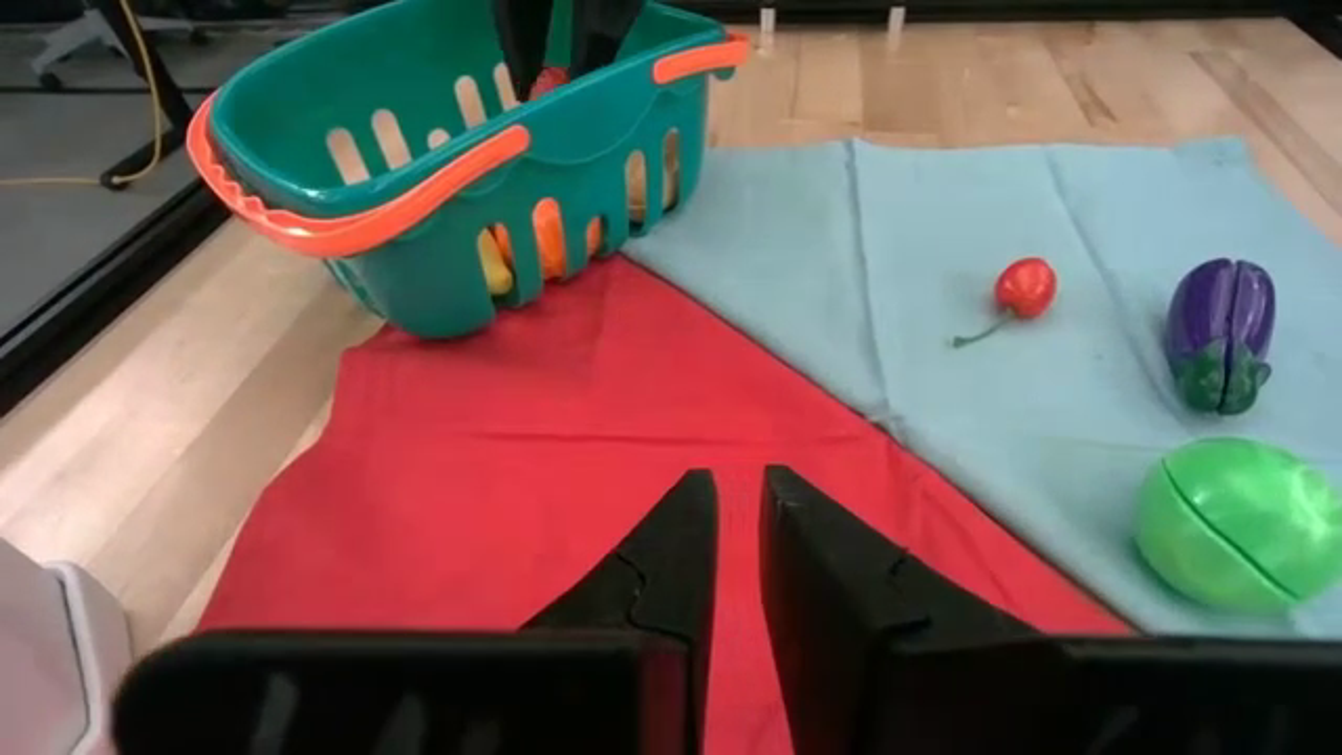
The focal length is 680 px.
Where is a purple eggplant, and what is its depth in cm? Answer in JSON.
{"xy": [1223, 307], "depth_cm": 25.6}
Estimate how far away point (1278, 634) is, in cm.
19.3
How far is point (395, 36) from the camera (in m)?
0.348
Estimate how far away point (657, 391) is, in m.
0.276
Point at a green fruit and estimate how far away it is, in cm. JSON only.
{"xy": [1238, 506], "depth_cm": 18.3}
